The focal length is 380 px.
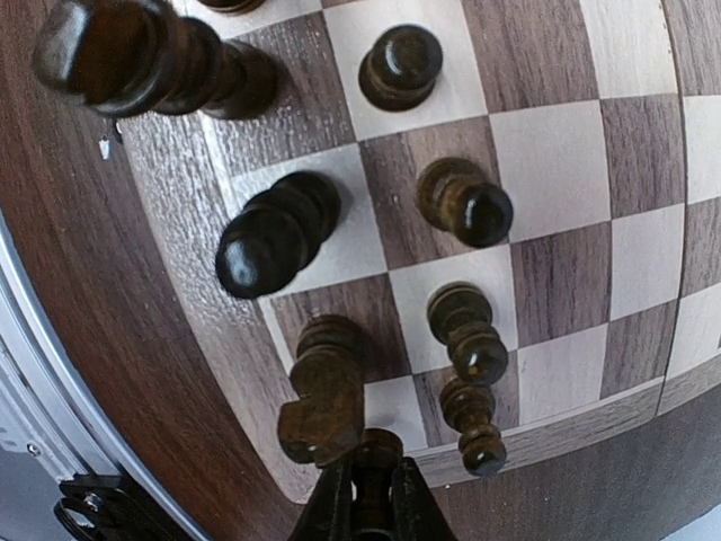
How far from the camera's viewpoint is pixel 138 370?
0.427ft

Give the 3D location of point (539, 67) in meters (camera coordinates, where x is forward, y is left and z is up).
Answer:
(0.072, -0.039, 0.045)

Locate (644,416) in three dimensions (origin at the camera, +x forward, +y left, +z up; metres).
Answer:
(0.109, -0.104, -0.056)

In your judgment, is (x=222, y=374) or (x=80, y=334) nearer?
(x=222, y=374)

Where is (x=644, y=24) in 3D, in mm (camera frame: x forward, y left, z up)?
(65, -71, 62)

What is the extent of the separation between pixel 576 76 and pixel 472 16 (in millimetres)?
28

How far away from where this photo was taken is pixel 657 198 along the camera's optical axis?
82mm

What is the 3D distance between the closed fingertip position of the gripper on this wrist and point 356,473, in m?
0.010

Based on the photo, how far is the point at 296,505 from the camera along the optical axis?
15.9 centimetres

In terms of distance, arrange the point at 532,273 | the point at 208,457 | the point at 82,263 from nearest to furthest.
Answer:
the point at 532,273
the point at 82,263
the point at 208,457

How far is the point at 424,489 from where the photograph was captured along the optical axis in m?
0.073

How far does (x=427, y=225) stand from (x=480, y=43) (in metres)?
0.043

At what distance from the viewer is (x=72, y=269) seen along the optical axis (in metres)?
0.115

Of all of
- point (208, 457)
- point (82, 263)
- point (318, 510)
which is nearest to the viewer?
point (318, 510)

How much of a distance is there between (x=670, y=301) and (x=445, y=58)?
9.7cm

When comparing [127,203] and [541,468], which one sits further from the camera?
[541,468]

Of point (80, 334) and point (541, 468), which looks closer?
point (80, 334)

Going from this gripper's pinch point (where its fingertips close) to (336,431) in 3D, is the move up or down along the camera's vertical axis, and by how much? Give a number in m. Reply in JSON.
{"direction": "up", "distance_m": 0.026}

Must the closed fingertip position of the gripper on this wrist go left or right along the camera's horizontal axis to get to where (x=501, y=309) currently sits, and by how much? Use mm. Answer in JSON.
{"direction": "right", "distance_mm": 33}

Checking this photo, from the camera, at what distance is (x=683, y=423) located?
0.150 m

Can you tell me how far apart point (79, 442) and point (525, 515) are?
244 mm

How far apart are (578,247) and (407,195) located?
0.046 metres

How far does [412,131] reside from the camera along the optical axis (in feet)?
0.255

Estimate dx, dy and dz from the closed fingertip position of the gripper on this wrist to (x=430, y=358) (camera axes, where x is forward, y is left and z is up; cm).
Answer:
(0.6, -1.5, 3.1)

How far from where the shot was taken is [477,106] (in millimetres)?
75

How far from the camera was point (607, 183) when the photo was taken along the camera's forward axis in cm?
8.1

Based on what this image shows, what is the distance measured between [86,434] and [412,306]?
0.179m
